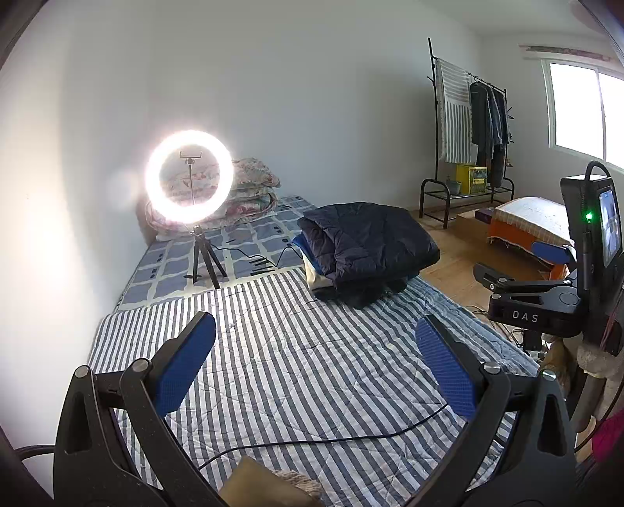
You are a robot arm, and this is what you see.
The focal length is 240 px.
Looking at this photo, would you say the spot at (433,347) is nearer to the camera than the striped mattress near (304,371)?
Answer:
yes
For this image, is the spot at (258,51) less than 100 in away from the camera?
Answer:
yes
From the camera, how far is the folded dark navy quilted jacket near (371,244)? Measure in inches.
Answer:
22.9 in from the camera.
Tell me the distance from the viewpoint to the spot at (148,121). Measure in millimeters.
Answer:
Looks like 1252 mm.
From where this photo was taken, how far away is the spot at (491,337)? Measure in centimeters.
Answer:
That's 43.2 cm.
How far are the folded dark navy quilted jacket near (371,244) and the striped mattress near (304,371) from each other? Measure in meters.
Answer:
About 0.336 m.
